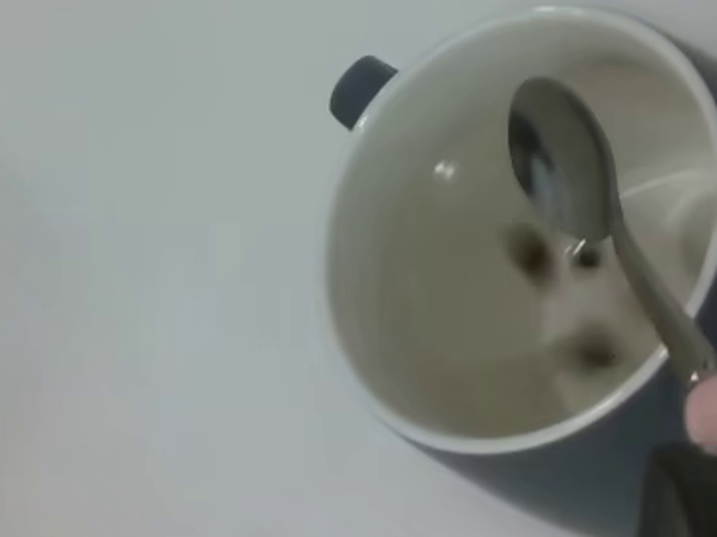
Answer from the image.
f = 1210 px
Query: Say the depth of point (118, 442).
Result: ~37.8cm
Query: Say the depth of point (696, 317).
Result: ~18.1cm
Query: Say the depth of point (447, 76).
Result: ~22.2cm
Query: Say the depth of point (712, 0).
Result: ~29.3cm
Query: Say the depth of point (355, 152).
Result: ~22.9cm
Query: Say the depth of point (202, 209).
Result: ~38.5cm
